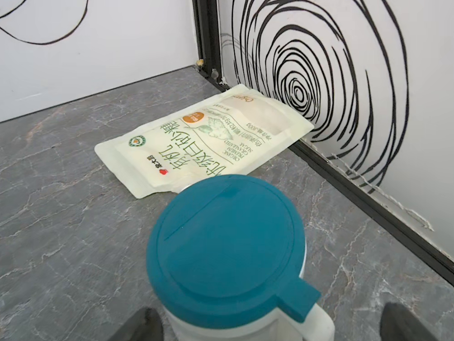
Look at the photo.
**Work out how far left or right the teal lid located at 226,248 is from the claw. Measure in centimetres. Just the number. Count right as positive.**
-2.0

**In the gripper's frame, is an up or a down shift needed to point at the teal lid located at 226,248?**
down

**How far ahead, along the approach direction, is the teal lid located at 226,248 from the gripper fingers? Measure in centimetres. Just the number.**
5.6

